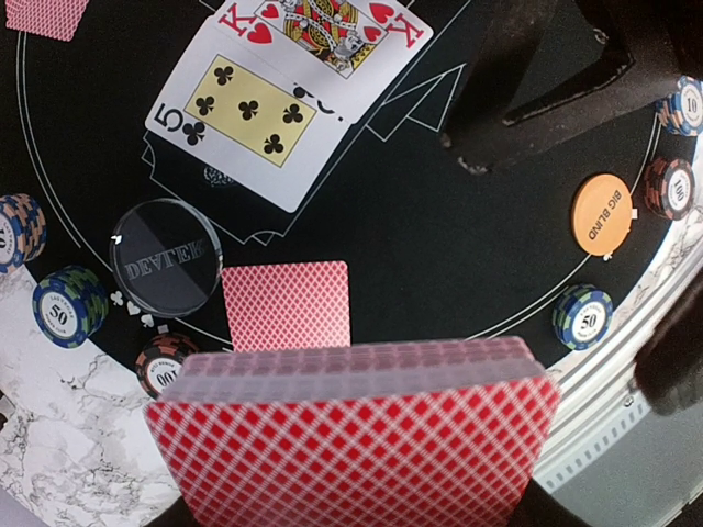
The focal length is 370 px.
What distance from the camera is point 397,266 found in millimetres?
184

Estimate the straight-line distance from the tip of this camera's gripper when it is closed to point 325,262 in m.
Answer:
0.105

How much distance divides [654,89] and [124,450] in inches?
13.36

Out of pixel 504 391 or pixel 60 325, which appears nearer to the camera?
pixel 504 391

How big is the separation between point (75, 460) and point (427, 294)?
302 millimetres

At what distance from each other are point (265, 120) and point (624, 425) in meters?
0.367

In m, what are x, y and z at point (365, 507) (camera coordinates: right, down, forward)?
(0.001, 0.041, 0.055)

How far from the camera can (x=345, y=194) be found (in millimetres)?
171

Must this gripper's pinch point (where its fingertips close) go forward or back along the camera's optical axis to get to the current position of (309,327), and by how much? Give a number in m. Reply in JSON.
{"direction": "forward", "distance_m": 0.097}

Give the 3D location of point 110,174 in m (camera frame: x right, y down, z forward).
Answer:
(-0.125, -0.049, 0.155)

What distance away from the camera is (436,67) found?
0.156 meters

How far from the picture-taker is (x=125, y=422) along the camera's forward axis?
20.3 cm

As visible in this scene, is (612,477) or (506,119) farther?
(612,477)

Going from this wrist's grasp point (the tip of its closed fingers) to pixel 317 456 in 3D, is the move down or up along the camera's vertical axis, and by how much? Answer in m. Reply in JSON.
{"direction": "up", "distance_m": 0.026}

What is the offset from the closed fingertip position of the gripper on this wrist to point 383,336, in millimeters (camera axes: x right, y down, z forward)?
(13, -18, 103)

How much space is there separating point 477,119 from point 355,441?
68mm

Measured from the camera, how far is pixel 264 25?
0.466ft

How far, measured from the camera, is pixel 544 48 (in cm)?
15.5

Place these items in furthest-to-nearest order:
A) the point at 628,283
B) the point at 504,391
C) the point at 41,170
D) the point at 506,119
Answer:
the point at 628,283 > the point at 41,170 > the point at 506,119 > the point at 504,391

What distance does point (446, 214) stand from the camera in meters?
0.179

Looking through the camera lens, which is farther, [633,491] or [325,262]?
[633,491]

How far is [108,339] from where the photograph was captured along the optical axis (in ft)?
0.596

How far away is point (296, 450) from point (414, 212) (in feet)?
0.471

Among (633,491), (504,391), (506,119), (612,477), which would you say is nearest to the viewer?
(504,391)

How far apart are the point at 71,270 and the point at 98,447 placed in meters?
0.148

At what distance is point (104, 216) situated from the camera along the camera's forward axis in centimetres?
16.1

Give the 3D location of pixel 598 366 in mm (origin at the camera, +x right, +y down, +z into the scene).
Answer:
(176, 70, 228)
